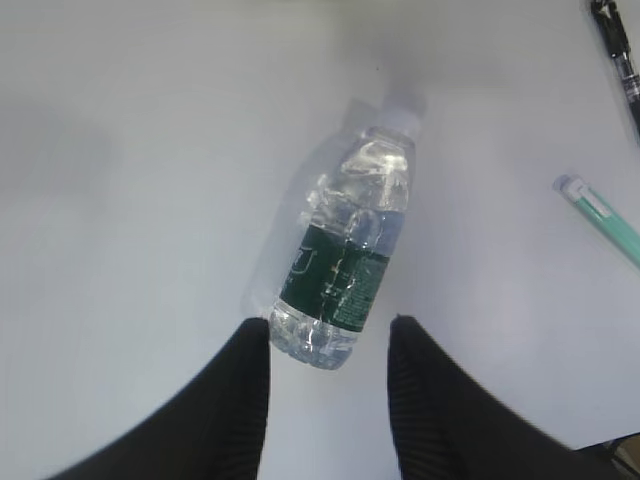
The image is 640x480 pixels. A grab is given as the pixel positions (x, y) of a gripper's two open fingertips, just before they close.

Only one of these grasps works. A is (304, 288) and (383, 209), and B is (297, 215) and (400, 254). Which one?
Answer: B

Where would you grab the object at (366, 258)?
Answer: [[293, 218], [400, 263]]

